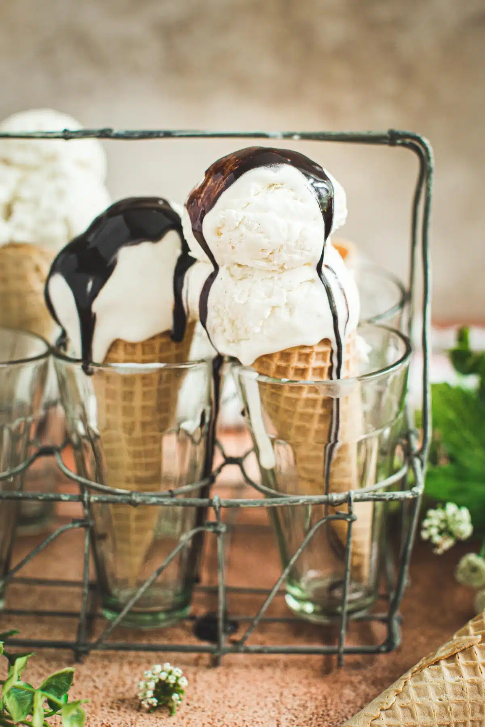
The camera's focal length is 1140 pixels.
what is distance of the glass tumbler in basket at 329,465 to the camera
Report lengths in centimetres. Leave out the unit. 47.2
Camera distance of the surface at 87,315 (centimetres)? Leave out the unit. 47.0
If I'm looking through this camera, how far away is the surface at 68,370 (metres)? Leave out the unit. 0.480
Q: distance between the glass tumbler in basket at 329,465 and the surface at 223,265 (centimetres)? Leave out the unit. 9.5
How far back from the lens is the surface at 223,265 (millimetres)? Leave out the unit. 448
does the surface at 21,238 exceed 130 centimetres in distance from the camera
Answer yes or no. No
